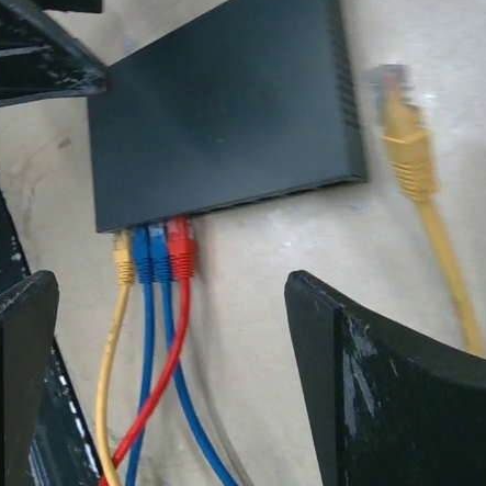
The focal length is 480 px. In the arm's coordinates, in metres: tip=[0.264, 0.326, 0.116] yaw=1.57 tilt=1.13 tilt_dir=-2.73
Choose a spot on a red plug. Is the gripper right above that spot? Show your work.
Red plug: at (182, 244)
Spot straight below the gripper: (314, 311)
Offset right in the image ≈ -0.065 m
Offset up in the image ≈ 0.036 m
Image right, in the arm's axes = (cos(yaw), sin(yaw)) = (cos(1.57), sin(1.57)) = (0.001, 1.000)
Image up, in the arm's axes = (-sin(yaw), cos(yaw)) = (-1.000, 0.001)
Move = offset right × image right + offset up × image up = -0.065 × (0.001, 1.000) + 0.036 × (-1.000, 0.001) = (-0.036, -0.065) m
Goal = tip + move = (0.264, 0.326) + (-0.036, -0.065) = (0.228, 0.261) m
Distance to move = √((-0.036)² + (-0.065)²) = 0.074 m
Lined up (within 0.02 m)? 0.074 ≥ 0.02, so no
